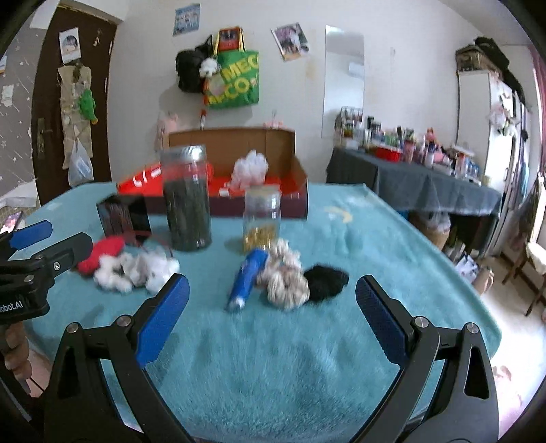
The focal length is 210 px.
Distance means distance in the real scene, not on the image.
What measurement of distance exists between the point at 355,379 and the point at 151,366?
0.148 metres

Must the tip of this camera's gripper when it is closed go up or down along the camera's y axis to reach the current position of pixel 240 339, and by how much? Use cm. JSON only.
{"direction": "down", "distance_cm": 5.9}

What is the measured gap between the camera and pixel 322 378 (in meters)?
0.112

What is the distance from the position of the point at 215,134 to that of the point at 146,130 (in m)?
1.212

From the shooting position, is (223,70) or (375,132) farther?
(375,132)

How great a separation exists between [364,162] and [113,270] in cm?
97.7

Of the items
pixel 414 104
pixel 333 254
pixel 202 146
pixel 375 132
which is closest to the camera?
pixel 202 146

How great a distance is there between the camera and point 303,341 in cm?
14.3

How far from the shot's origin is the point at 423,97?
1.150 metres

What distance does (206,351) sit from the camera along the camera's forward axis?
13.0cm

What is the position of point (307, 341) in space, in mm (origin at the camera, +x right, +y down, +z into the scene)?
(28, 97, 142)

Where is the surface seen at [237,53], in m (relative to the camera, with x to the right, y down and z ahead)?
(-0.200, -0.974, 0.958)

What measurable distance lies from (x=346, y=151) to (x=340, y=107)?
1.259 feet

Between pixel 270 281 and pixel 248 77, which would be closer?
pixel 270 281

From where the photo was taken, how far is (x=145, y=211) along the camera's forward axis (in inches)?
10.27

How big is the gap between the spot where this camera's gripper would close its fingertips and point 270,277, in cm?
5.4

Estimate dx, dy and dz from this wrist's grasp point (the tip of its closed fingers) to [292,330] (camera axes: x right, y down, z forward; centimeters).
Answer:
(1.6, 5.5, 2.4)

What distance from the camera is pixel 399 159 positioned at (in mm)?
1012

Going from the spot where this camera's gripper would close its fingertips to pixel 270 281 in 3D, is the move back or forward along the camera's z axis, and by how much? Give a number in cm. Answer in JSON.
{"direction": "forward", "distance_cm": 4.9}

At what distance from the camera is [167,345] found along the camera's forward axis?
0.421ft

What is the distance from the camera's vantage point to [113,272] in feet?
0.569

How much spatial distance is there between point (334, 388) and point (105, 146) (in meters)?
2.015

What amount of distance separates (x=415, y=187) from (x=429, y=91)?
1.147 metres

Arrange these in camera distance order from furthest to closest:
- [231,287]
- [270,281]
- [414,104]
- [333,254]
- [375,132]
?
[414,104] → [375,132] → [333,254] → [231,287] → [270,281]

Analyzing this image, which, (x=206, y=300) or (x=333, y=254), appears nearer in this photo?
(x=206, y=300)

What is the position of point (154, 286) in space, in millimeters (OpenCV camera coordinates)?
(-110, 65, 169)

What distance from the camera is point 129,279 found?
171 millimetres
